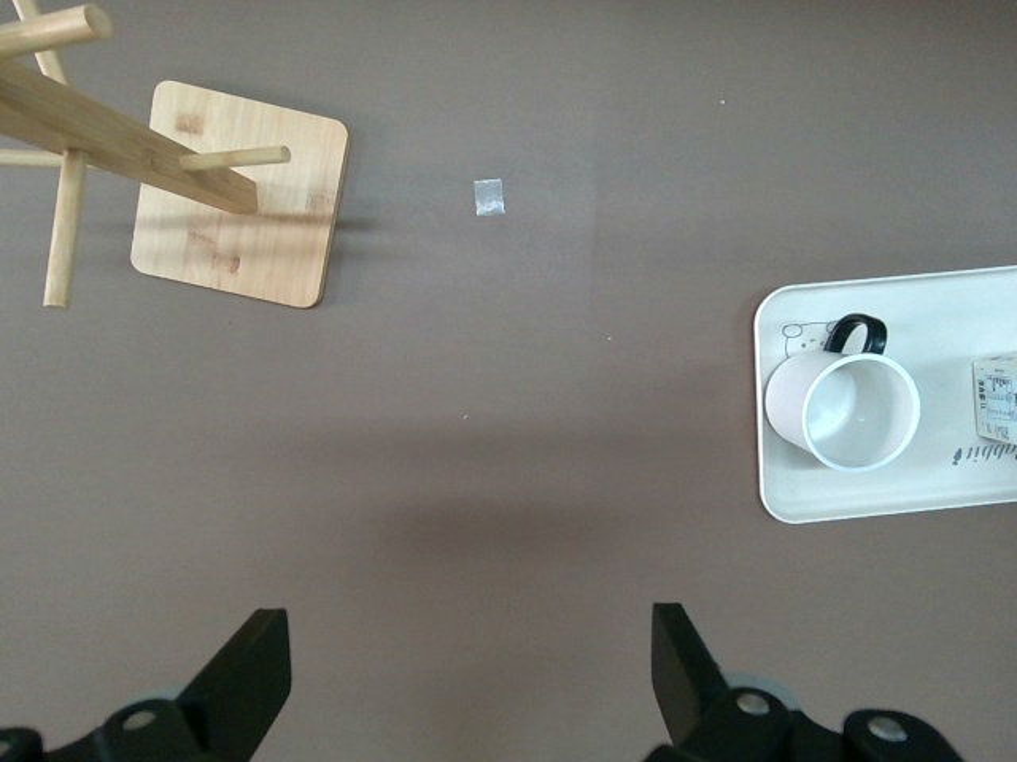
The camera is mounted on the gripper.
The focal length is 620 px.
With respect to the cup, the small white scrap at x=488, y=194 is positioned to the left in the frame.
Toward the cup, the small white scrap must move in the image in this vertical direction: down.
